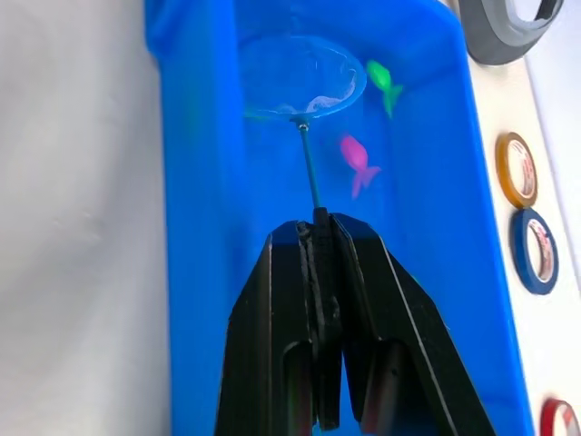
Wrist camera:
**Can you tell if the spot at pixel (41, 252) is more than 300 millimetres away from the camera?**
no

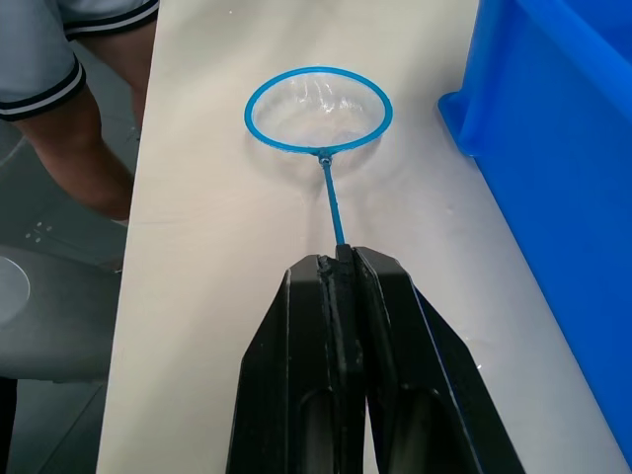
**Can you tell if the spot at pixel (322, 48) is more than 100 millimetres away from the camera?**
yes

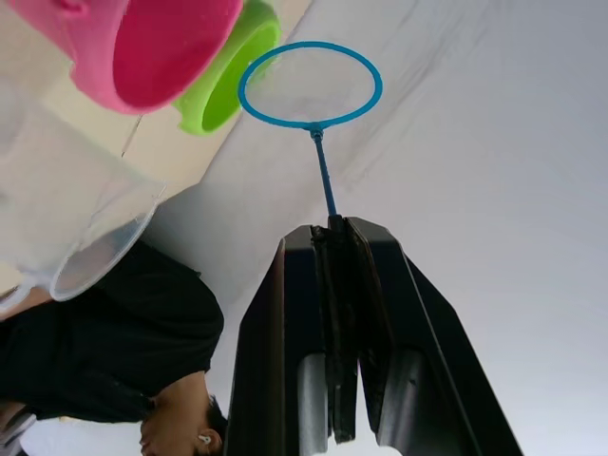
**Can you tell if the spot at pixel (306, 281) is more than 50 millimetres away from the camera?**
yes

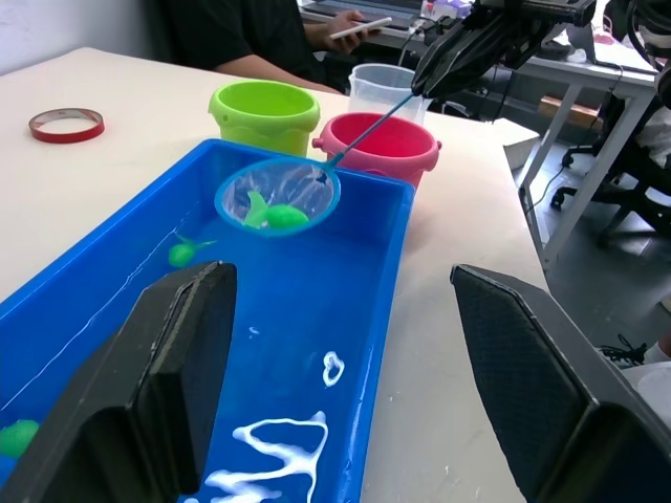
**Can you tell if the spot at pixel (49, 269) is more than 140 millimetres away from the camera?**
yes

